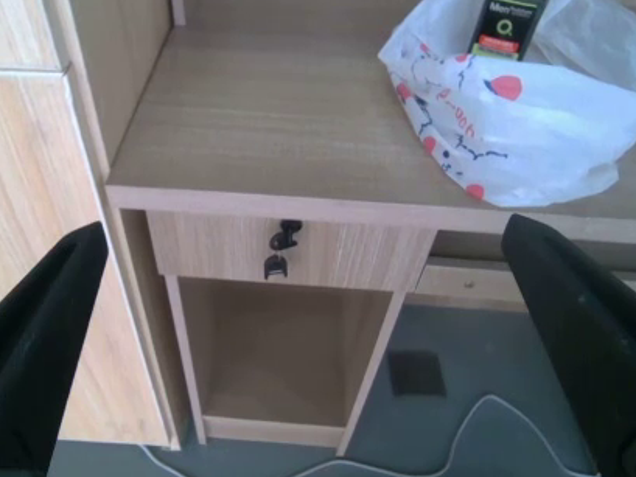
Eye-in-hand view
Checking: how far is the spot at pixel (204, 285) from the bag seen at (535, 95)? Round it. ~57 centimeters
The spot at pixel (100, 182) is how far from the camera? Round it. Depth: 47 centimeters.
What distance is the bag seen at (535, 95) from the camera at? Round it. About 46 centimeters.
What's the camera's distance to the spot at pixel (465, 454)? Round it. That's 105 centimeters.
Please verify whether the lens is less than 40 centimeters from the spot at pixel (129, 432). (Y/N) N
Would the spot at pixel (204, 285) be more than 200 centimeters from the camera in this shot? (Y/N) N
